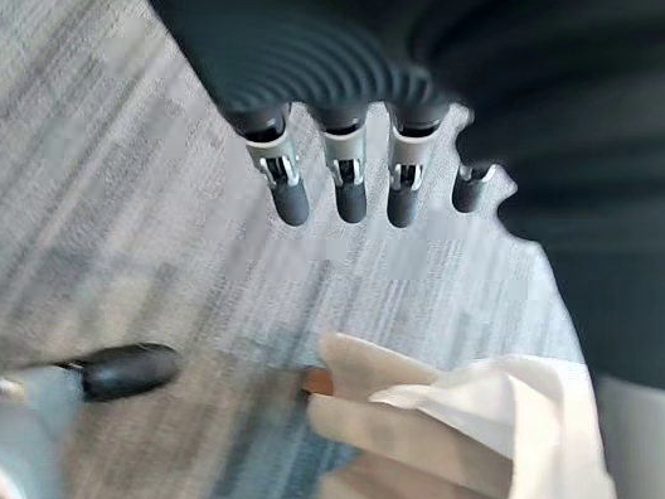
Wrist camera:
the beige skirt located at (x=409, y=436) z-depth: 30.1 cm
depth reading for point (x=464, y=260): 83.1 cm
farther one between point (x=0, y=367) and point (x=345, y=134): Point (x=0, y=367)
